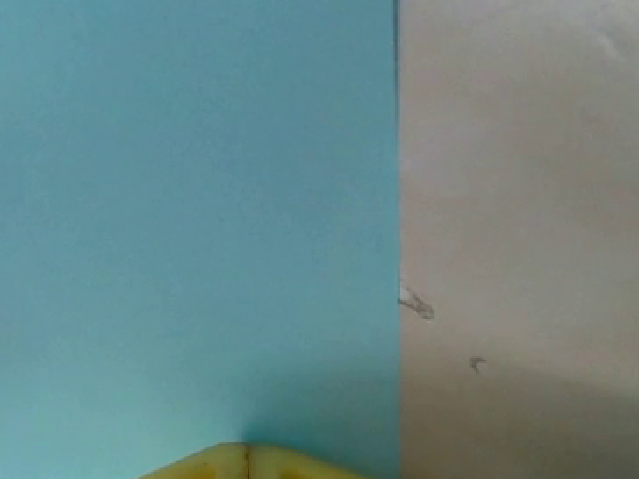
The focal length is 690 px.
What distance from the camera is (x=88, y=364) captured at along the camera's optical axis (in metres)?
0.110

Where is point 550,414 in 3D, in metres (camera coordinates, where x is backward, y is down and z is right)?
(-0.069, 0.017, 0.022)

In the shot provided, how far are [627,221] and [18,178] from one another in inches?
3.33

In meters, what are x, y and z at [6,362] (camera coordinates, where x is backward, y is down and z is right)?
(-0.124, 0.023, -0.059)

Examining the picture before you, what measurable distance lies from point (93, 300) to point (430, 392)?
2.12 inches

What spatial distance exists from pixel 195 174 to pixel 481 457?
4.6cm

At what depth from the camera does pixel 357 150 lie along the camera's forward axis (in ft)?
0.239

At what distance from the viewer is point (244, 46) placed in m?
0.074

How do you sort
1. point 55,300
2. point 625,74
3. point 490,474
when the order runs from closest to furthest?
1. point 625,74
2. point 490,474
3. point 55,300

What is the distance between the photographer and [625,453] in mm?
66

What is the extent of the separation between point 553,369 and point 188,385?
0.052m

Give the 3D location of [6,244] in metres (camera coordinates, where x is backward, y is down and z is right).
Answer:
(-0.111, 0.001, -0.053)

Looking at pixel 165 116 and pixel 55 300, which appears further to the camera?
pixel 55 300

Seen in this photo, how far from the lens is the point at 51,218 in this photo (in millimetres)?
102

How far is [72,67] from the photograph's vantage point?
0.291 ft

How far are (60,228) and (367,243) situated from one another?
0.169ft

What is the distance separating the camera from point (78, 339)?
10.9cm

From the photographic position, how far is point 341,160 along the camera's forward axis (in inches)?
2.92

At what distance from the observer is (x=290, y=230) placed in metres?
0.080

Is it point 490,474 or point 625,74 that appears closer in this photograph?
point 625,74

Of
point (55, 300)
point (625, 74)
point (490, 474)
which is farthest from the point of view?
point (55, 300)

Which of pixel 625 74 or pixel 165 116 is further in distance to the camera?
pixel 165 116
